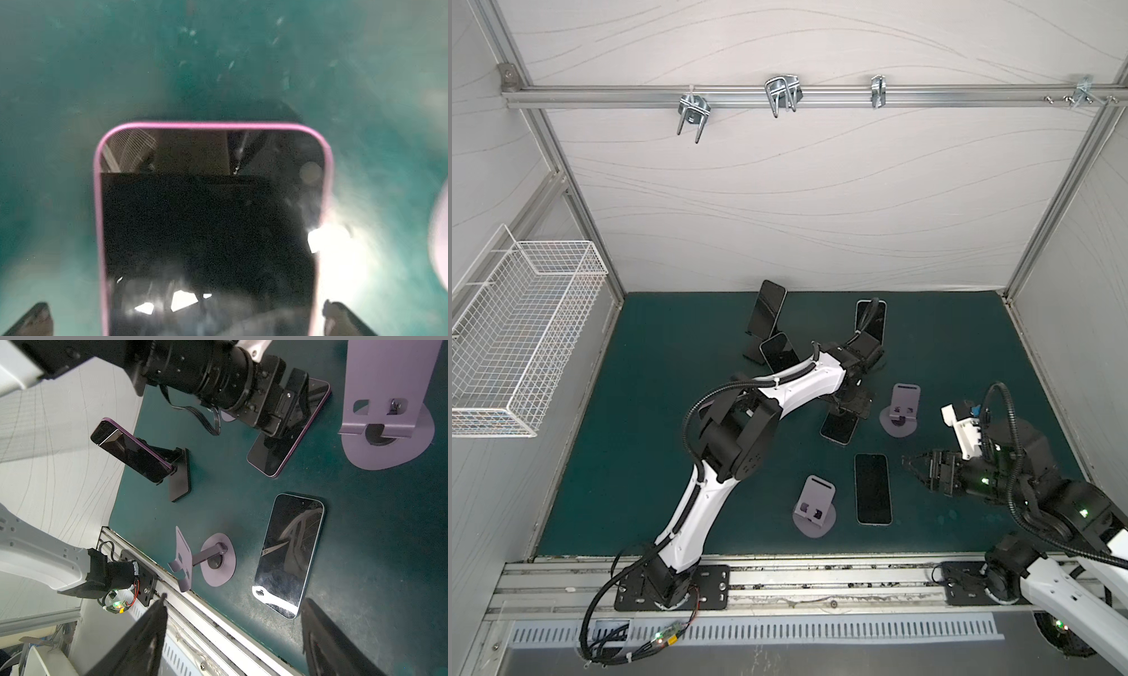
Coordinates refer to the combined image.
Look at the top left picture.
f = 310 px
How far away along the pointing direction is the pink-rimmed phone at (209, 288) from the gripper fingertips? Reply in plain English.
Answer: The forward offset of the pink-rimmed phone at (209, 288) from the gripper's fingertips along the tool axis is 1.3cm.
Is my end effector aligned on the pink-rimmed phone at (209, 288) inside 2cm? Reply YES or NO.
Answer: YES
